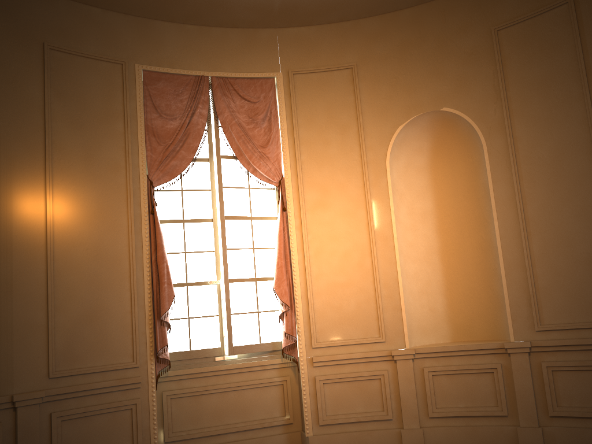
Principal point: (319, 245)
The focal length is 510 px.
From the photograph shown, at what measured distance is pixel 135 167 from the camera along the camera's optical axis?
185 inches

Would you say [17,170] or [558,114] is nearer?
[17,170]

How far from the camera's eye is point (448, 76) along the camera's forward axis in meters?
4.97

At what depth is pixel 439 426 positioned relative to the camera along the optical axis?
4.67 metres

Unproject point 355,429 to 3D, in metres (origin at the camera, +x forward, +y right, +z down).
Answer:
(4.79, 0.34, 1.71)

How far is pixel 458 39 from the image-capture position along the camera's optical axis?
497 centimetres

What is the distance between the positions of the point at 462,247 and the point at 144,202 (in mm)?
3114

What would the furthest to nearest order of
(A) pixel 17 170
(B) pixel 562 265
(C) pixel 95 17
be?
1. (C) pixel 95 17
2. (B) pixel 562 265
3. (A) pixel 17 170

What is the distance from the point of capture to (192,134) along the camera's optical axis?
4.93 meters

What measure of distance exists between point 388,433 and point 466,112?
10.1ft

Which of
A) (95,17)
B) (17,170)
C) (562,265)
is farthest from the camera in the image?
(95,17)

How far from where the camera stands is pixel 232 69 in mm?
5190

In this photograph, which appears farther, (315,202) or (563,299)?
(315,202)

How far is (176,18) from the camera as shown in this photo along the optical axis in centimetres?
502

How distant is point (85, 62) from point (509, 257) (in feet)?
13.7

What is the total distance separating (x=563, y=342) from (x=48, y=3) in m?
5.28

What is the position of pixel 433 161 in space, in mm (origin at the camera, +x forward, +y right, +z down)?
(5381, 1193, -883)

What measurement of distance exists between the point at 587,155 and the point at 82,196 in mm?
4271

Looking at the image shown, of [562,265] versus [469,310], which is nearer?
[562,265]

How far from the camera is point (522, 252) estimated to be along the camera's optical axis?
4533mm

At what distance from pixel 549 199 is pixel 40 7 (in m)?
4.70

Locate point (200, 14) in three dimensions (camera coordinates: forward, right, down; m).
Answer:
(4.99, -1.16, -2.25)

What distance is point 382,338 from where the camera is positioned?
4854 millimetres
